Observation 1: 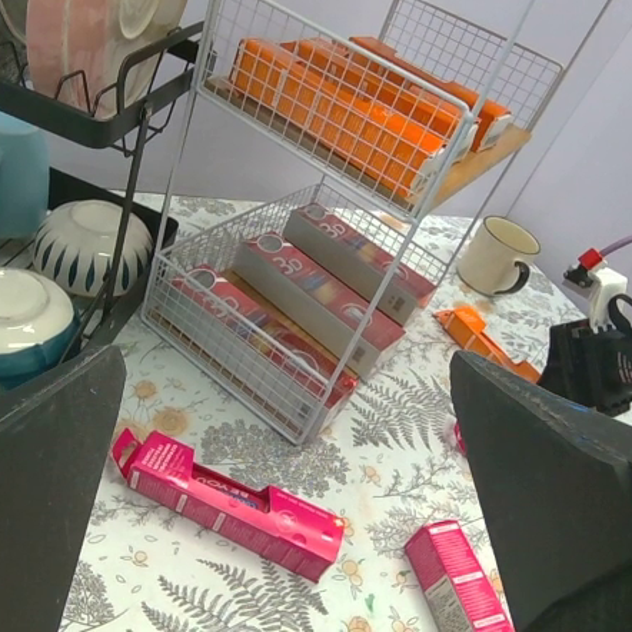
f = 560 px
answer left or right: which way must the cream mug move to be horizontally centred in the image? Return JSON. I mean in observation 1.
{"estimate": "left"}
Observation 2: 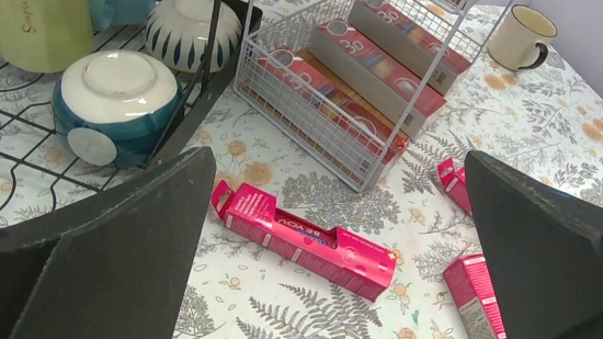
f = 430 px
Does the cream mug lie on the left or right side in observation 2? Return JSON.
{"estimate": "right"}
